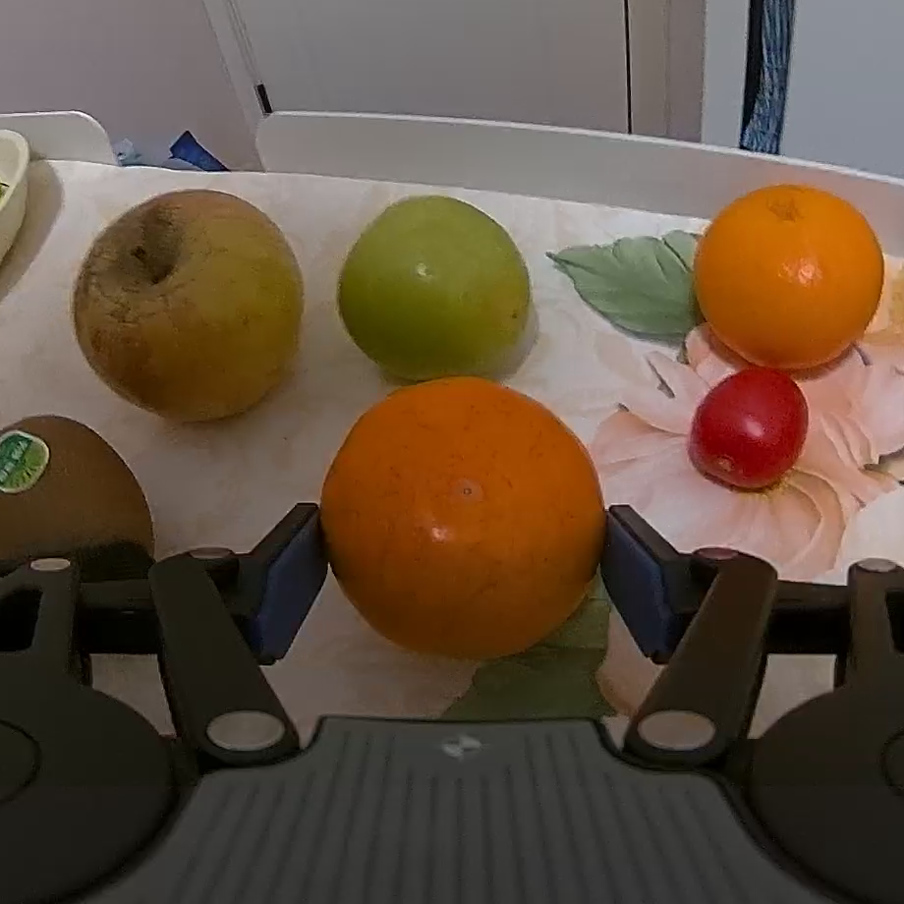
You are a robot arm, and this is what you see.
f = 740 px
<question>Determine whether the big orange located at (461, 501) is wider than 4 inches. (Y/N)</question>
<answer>N</answer>
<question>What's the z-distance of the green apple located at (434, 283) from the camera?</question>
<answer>Approximately 7.7 inches.</answer>
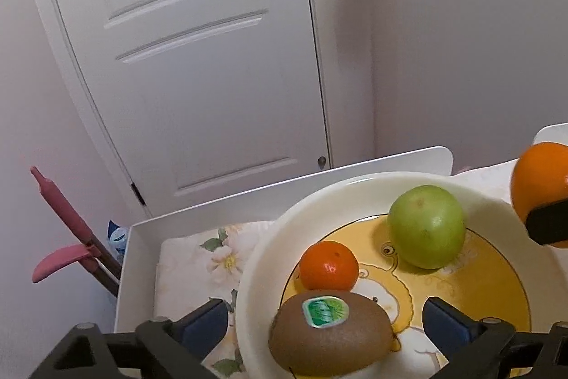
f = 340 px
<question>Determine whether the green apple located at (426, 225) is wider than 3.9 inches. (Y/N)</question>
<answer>N</answer>
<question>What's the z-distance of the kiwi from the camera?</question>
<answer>Approximately 6.2 inches.</answer>
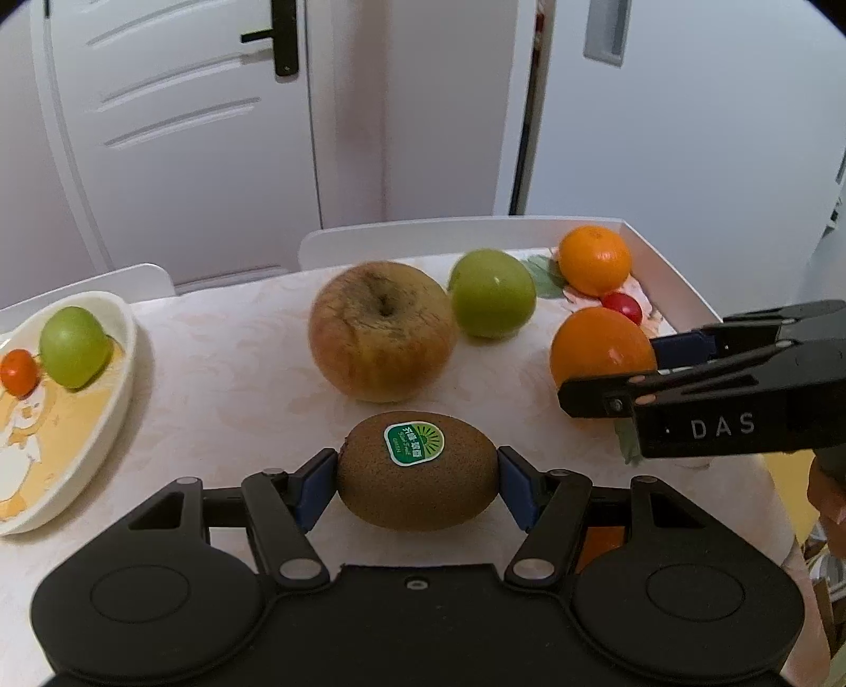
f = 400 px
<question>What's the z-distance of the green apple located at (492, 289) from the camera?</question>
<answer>Approximately 8.4 inches.</answer>
